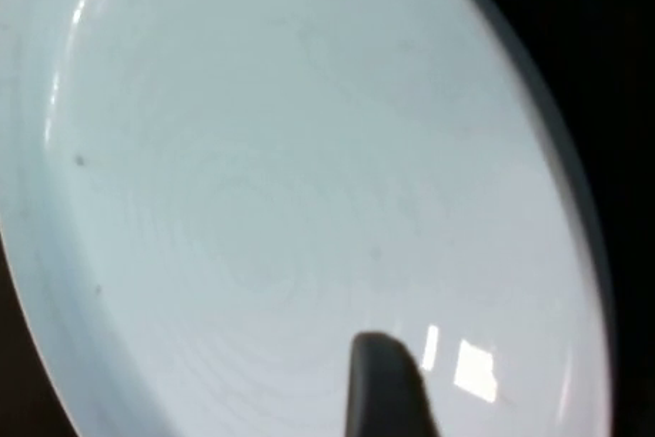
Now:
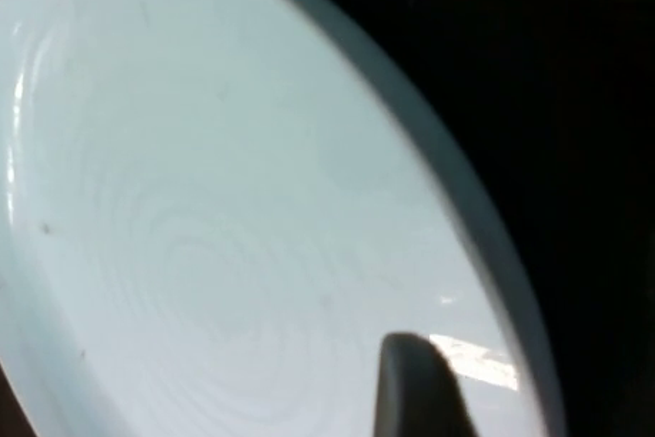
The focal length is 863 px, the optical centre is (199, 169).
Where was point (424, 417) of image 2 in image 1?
on the gripper
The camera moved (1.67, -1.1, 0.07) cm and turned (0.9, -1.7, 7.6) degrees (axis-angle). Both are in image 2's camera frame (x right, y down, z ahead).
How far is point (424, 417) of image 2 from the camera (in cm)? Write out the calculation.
Same point in image 1: it moves with the camera, so can't triangulate
Estimated depth ≈ 9.3 cm
